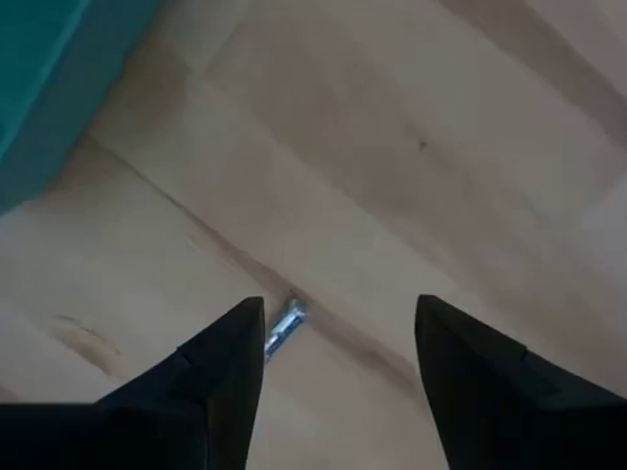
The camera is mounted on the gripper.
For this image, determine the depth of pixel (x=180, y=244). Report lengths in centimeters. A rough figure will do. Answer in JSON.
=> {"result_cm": 18}
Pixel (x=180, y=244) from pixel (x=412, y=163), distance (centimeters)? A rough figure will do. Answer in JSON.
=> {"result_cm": 10}
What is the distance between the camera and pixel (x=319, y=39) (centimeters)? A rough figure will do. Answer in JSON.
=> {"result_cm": 16}
